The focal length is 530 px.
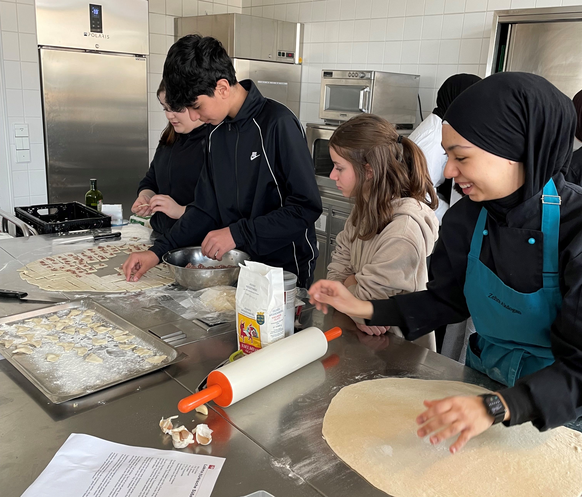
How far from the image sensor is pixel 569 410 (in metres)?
0.94

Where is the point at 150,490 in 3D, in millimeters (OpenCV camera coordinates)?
(-223, 384, 847)

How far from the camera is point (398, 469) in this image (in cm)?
93

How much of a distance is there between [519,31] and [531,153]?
2513 mm

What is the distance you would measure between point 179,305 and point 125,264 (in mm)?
357

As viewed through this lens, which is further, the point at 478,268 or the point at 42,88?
the point at 42,88

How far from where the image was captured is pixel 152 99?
14.6 feet

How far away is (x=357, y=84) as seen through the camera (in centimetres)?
346

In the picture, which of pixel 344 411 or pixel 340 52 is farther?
pixel 340 52

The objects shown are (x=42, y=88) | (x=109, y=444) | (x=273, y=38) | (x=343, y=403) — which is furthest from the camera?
(x=273, y=38)

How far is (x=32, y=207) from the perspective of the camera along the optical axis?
2631 mm

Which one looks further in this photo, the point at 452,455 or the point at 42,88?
the point at 42,88

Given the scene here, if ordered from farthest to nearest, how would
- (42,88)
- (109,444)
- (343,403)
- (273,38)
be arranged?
(273,38) > (42,88) > (343,403) > (109,444)

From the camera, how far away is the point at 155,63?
4457mm

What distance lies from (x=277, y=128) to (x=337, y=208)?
1.82 m

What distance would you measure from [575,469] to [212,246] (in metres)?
1.22

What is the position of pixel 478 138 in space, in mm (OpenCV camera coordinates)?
(367, -215, 1045)

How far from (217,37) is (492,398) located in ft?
12.8

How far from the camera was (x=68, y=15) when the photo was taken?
3.58m

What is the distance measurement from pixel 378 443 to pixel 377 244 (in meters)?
0.76

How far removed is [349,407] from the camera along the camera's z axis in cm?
111

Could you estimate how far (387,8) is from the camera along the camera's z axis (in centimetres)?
385

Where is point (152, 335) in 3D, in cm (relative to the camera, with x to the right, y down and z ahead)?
(-35, 22, 134)
